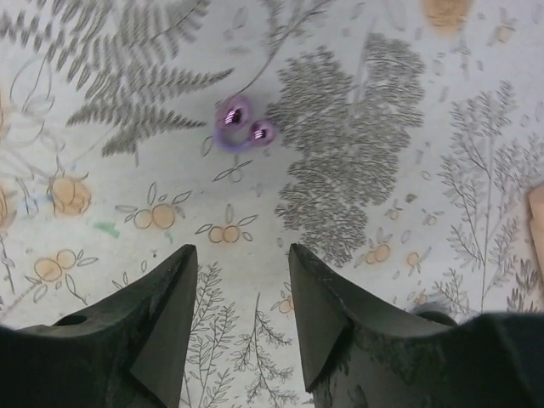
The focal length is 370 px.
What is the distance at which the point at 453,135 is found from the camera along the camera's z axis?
22.2cm

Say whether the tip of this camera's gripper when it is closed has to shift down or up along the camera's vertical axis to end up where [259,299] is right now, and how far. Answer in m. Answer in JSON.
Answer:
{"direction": "down", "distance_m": 0.035}

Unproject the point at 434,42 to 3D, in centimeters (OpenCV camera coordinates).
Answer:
(8.6, -8.6, 20.2)

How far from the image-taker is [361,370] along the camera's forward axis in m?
0.057

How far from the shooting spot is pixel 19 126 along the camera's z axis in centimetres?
14.9

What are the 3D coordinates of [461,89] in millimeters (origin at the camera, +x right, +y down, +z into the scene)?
(106, -64, 215)

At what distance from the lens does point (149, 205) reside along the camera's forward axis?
176mm

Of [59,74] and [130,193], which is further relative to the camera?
[130,193]

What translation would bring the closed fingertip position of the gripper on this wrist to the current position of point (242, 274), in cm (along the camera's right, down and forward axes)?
(-0.4, 1.9, 5.4)

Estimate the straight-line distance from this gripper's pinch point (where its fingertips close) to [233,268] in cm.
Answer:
5.4

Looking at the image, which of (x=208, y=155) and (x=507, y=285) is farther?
(x=507, y=285)

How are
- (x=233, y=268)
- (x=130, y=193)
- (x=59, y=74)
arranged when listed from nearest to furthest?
1. (x=59, y=74)
2. (x=130, y=193)
3. (x=233, y=268)

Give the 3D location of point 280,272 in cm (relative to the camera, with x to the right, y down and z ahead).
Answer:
(0.4, 3.9, 21.0)

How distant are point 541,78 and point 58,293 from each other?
0.298m

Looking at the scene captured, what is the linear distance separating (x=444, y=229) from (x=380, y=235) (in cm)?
4.7

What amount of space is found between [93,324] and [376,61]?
0.595ft

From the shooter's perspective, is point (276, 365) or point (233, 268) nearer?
point (233, 268)

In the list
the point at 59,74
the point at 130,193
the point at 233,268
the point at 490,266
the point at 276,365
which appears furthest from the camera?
the point at 490,266

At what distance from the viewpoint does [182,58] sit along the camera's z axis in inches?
6.44

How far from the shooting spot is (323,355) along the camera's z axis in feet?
0.272

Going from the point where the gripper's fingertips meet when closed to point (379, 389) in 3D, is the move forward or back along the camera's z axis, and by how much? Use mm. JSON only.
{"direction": "back", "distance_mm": 92}

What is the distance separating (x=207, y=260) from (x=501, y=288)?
0.698 ft

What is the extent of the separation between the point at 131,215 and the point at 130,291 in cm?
9.0

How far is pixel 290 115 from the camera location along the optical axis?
7.37 inches

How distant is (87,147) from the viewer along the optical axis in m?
0.160

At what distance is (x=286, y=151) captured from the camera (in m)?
0.192

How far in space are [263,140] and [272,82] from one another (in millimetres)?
28
